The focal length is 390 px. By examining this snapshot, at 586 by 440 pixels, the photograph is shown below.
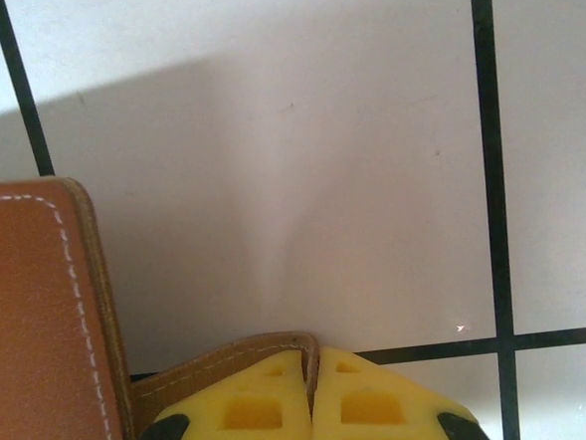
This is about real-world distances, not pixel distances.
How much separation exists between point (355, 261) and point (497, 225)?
1.25 inches

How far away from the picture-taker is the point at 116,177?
9.2 cm

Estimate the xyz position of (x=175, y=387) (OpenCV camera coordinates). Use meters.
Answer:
(-0.028, 0.039, 0.092)

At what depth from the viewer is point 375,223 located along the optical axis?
87mm

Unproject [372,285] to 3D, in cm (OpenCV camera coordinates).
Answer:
(1.8, 1.5, 8.9)

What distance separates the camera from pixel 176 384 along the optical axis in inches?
3.62

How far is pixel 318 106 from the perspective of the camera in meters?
0.084

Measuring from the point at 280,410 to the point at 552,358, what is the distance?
0.067 metres

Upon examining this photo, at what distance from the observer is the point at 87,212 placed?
66mm

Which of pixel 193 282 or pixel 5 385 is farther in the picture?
pixel 193 282

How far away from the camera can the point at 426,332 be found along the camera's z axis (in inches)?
3.55

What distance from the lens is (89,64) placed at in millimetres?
87

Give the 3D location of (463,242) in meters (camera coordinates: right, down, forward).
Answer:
(0.038, 0.005, 0.085)

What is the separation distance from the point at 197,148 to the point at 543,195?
2.97 inches

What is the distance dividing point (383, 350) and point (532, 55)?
0.232 ft

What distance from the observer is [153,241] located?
3.68 inches

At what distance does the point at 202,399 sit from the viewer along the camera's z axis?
0.223ft

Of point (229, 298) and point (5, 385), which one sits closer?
point (5, 385)
